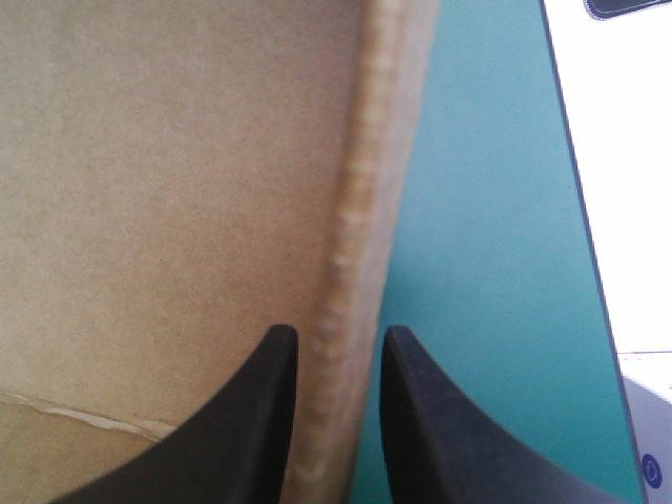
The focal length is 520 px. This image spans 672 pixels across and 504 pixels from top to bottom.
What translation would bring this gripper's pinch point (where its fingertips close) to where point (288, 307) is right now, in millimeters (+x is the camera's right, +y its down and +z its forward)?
(-15, -9, 29)

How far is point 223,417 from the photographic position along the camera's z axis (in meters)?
0.080

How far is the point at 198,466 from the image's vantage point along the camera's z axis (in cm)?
6.6

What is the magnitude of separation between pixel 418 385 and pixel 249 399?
0.029 m

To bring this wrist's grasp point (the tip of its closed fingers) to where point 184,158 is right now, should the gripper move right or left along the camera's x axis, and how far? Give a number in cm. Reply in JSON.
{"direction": "left", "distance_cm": 4.4}

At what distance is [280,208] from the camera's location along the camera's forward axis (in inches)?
5.78

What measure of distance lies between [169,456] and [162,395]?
0.322ft

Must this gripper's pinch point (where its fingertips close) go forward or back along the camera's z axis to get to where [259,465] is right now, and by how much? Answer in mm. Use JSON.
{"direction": "back", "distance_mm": 53}

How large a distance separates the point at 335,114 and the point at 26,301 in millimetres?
110

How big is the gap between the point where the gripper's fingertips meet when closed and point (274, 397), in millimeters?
37

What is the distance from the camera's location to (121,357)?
15.9cm

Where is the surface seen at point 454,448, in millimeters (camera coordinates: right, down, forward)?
(17, 31, 73)

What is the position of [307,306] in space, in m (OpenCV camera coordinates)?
(-0.008, 0.023, 0.151)

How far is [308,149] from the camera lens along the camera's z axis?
143 millimetres

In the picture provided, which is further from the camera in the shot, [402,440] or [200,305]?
[200,305]

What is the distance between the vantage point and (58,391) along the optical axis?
163 millimetres

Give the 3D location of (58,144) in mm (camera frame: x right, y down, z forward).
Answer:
(-79, -24, 150)

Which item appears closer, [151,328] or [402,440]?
[402,440]

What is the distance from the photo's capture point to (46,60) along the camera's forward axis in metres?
0.147

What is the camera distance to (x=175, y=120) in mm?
146

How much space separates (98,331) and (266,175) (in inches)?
2.78

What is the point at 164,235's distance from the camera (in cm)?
15.1

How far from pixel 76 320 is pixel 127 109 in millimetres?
66

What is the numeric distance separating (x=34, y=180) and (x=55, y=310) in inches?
1.55

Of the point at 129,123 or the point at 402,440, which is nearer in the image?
the point at 402,440
